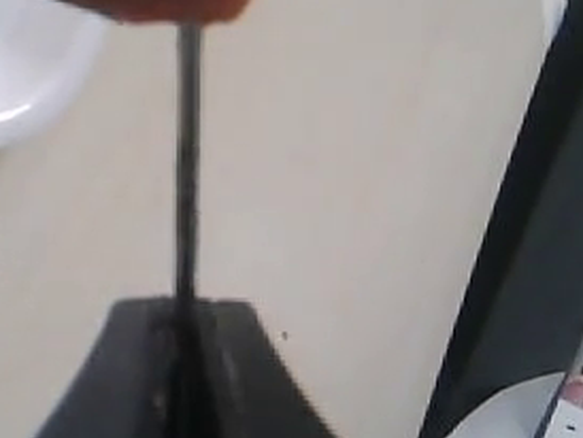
Straight-line distance, the spot at pixel (124, 234) to the spot at pixel (211, 385)?
a) 21.6 cm
b) 34.4 cm
c) 8.6 cm
d) 13.6 cm
Answer: d
camera to the spot at pixel (396, 228) longer than camera to the spot at pixel (141, 328)?
a) No
b) Yes
Answer: b
Find the distance between the spot at pixel (220, 313) and the camera.
a) 16.0 cm
b) 11.1 cm
c) 23.1 cm
d) 7.7 cm
Answer: b
